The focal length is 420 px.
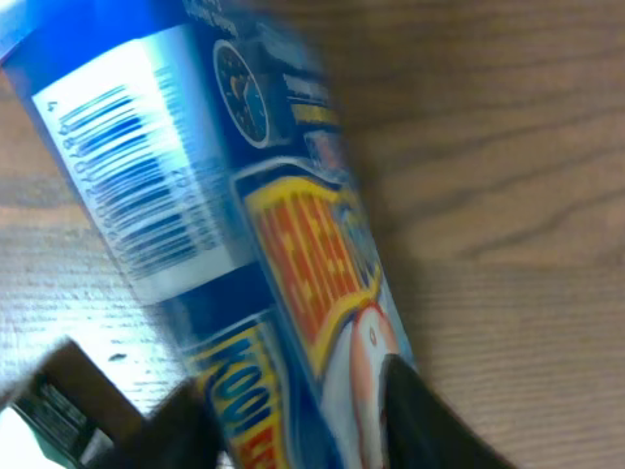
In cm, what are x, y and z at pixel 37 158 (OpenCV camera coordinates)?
(-9.8, -2.7, 14.7)

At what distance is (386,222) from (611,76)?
114mm

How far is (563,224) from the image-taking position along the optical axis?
0.184m

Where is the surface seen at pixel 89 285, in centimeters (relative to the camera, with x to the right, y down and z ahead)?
(-8.4, 1.9, 15.6)

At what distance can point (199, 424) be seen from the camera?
6.9 cm

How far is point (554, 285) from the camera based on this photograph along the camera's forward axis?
188 millimetres

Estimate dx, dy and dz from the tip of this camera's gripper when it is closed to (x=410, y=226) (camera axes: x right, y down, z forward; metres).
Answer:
(0.042, -0.038, 0.078)

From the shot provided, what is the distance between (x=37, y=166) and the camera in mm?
147

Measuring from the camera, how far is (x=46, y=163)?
14.8cm

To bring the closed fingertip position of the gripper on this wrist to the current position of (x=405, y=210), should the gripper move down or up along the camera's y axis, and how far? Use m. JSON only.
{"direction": "up", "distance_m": 0.044}

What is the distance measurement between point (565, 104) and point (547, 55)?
2.2cm

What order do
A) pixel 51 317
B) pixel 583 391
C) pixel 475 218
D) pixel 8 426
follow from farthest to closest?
pixel 583 391 > pixel 475 218 > pixel 51 317 > pixel 8 426

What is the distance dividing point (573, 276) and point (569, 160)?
0.168ft

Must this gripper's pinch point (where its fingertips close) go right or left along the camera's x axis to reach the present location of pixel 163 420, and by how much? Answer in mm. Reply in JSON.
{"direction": "left", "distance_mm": 20}

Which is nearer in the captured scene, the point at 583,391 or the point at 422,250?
the point at 422,250

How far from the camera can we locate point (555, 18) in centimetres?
17.0

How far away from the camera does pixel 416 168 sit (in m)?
0.170

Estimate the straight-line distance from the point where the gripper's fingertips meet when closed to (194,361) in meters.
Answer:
0.034

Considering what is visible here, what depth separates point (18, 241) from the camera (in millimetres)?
150

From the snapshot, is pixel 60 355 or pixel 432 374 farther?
pixel 432 374

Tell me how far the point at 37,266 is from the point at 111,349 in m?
0.041

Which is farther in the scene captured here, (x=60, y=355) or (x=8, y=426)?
(x=60, y=355)

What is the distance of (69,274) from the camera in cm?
15.4

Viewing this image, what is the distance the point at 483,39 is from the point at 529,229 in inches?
3.17

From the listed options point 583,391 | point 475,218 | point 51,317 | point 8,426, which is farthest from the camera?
point 583,391

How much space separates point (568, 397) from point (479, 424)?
45 millimetres

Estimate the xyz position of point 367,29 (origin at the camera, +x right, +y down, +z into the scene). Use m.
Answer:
(0.021, -0.077, 0.159)
